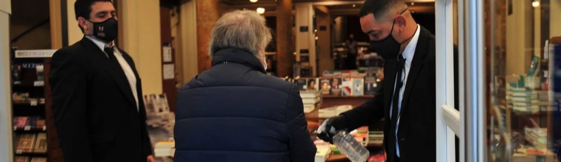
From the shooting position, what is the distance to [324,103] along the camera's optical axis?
6633mm

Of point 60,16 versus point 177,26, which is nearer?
point 60,16

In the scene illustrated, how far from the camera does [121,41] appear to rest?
266 inches

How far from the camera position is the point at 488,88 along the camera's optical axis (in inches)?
34.8

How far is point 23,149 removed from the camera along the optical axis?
20.1 feet

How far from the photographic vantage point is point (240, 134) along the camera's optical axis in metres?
2.06

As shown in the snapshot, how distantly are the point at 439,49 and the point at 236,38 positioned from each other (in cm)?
88

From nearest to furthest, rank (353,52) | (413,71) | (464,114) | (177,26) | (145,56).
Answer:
(464,114) < (413,71) < (145,56) < (177,26) < (353,52)

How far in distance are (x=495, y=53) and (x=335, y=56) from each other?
18284 mm

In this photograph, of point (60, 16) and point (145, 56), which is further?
point (145, 56)

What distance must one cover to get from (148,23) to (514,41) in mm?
6419

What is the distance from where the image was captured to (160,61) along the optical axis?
7.71 metres

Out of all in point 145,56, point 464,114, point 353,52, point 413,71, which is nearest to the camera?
point 464,114

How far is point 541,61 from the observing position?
164 centimetres

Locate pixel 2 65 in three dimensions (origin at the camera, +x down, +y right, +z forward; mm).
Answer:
(-54, -966, 2035)

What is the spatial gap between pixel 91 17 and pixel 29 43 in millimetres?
5140

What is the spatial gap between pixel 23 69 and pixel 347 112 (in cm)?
421

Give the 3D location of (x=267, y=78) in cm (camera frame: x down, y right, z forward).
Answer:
(-1, -5, 210)

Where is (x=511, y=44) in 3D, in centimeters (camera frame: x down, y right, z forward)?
(-8, 47, 120)

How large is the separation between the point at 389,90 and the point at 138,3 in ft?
16.1

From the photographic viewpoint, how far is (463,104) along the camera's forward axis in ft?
3.04

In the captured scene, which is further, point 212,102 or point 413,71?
point 413,71

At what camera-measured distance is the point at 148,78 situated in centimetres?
735
